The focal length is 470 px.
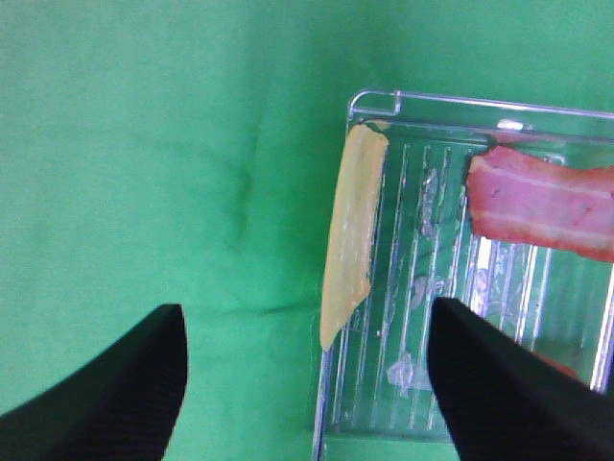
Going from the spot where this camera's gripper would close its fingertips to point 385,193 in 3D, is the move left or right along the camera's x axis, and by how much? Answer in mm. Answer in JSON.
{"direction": "right", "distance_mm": 43}

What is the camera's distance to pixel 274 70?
0.243 meters

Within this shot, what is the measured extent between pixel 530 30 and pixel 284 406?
0.797 feet

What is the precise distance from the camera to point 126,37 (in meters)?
0.237

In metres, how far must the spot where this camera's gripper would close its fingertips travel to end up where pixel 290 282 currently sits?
0.139

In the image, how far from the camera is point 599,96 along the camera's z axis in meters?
0.256

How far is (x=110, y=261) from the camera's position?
25.2 centimetres

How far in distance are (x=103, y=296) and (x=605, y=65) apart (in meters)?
0.294

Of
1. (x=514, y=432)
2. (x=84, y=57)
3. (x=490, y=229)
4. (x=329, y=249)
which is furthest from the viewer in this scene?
(x=490, y=229)

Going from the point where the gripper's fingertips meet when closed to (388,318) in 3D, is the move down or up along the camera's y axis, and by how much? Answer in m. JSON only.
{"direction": "down", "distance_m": 0.029}

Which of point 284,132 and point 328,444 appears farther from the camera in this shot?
point 328,444

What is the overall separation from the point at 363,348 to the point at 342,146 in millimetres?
113

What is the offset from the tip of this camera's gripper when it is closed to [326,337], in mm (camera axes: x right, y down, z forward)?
(9, 20, 71)

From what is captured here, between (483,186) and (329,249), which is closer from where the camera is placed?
(329,249)

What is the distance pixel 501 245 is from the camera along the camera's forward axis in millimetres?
263

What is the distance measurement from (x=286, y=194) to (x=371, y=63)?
0.081 metres

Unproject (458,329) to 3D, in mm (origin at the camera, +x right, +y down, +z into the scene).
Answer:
(33, 26, 101)

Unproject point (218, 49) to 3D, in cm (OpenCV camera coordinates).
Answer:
(-4.4, -8.1, 24.0)

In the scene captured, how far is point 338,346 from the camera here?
26.6cm

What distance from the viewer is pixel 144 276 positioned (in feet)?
0.833

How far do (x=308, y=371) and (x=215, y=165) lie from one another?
0.126m

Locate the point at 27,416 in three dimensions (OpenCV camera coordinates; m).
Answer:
(-0.041, 0.031, 0.071)

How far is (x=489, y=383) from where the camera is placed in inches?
3.46

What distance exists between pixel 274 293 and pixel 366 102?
113 mm

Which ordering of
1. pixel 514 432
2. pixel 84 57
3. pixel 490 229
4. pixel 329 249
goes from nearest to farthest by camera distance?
pixel 514 432 < pixel 329 249 < pixel 84 57 < pixel 490 229

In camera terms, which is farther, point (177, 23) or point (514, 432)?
point (177, 23)

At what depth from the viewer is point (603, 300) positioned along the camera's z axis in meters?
0.272
